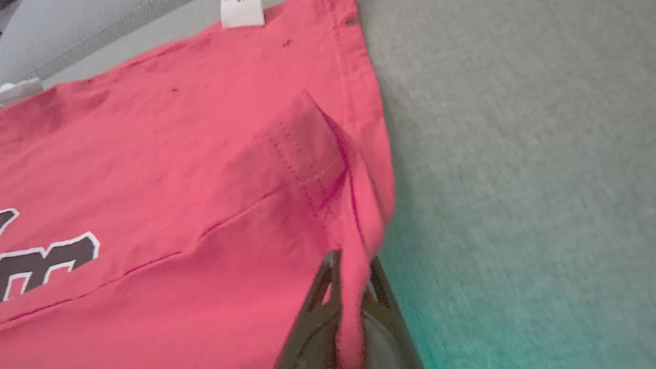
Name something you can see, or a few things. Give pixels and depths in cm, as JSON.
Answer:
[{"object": "white tag", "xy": [242, 5], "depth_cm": 23.9}]

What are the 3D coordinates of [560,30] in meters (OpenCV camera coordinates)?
(0.105, -0.070, 0.158)

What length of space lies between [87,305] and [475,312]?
0.507ft

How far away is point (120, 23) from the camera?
0.49 meters

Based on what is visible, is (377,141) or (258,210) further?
(377,141)

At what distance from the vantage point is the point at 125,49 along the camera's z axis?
0.32 meters

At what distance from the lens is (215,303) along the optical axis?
0.13 meters

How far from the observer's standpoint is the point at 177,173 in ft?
0.57

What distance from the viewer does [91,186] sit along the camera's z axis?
0.19 meters

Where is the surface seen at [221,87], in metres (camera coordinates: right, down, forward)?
(-0.061, -0.055, 0.210)

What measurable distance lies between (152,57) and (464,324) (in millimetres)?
261

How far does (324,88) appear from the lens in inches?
6.74

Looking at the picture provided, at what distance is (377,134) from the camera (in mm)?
144

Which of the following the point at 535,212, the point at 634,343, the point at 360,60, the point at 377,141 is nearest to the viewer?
the point at 634,343

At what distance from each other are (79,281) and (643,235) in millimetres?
218

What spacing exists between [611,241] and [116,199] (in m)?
0.21

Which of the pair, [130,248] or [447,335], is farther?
[130,248]

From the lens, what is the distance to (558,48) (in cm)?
15.2
